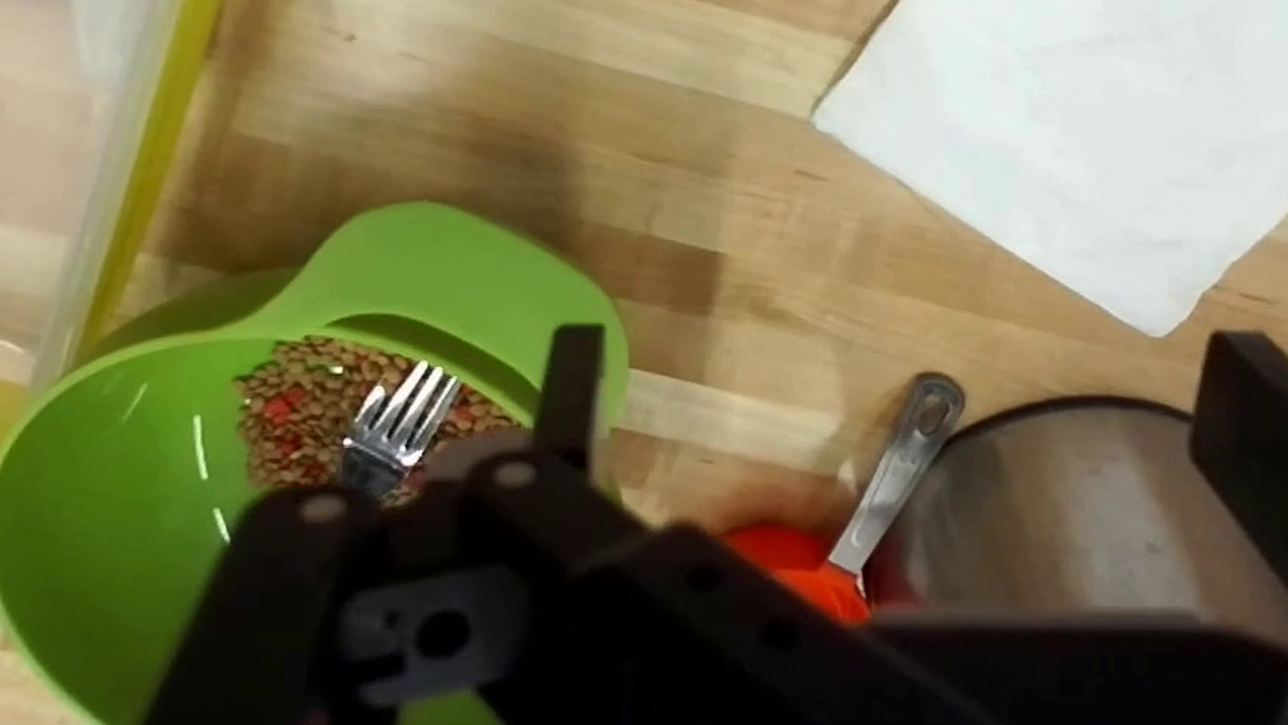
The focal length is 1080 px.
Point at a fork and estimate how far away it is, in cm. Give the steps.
Pixel: (403, 422)
Edge pixels: (361, 408), (427, 446)
Size in the image = sqrt((427 - 361)**2 + (446 - 408)**2) = 76 px
Physical size ~ 2.6 cm
Distance from the camera = focal length * physical size / size in the image = 1080 * 2.6 / 76 = 36.9 cm
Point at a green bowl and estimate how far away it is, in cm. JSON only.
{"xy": [98, 501], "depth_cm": 34.5}
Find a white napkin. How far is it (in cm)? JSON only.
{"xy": [1188, 13], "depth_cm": 31.6}
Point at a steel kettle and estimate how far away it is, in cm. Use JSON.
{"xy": [1075, 509], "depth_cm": 34.4}
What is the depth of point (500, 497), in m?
0.110
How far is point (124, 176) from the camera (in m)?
0.289
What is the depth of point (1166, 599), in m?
0.311
